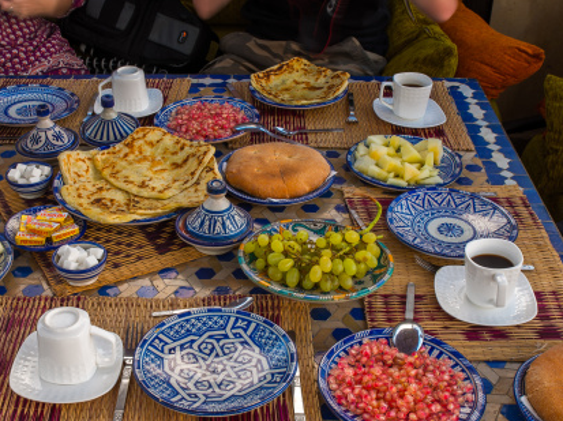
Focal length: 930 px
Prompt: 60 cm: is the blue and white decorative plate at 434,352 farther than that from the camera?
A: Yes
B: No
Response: A

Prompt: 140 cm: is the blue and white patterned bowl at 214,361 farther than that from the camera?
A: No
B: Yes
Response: A

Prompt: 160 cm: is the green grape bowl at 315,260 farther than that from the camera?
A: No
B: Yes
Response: A

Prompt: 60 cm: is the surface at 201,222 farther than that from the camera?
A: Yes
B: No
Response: A

